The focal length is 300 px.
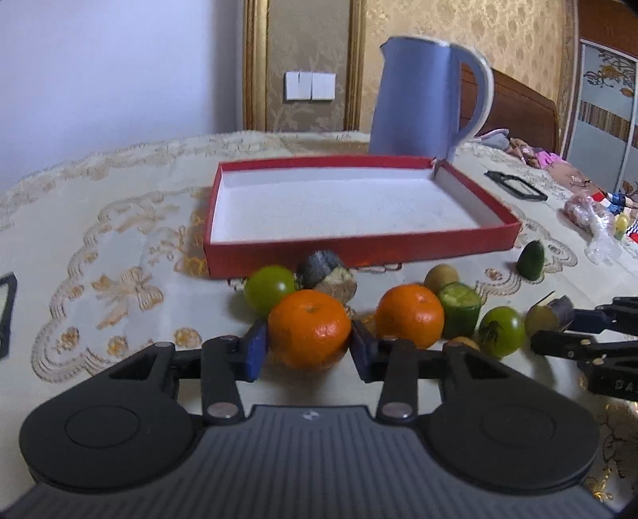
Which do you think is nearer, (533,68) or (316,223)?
(316,223)

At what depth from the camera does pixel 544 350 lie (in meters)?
0.16

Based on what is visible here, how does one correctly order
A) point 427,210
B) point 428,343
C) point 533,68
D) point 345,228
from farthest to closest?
point 533,68, point 427,210, point 345,228, point 428,343

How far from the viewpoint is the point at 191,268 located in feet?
0.77

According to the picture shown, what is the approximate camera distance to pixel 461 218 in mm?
333

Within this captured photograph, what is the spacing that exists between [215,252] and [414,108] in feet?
1.22

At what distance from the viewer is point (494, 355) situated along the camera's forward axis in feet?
0.54

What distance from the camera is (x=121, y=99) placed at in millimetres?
684

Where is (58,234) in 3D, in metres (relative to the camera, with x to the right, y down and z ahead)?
(-0.313, -0.022, 0.270)

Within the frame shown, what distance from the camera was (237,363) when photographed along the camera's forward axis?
0.318ft

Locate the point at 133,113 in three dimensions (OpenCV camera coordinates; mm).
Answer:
(-550, -431, 730)

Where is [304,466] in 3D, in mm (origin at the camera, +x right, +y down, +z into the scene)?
(-1, 39, 44)

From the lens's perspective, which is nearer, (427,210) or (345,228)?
(345,228)

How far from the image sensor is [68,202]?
0.34m

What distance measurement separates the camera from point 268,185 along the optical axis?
378 millimetres

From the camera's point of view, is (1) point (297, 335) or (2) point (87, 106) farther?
(2) point (87, 106)

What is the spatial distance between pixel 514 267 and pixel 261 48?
2.754ft

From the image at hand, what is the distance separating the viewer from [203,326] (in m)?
0.19

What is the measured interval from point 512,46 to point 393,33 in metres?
1.04

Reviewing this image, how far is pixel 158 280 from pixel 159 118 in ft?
2.62

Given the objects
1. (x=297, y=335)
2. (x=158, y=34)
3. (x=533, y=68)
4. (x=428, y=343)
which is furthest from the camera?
(x=533, y=68)

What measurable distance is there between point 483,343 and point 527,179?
0.59 m

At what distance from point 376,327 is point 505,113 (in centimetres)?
173.5
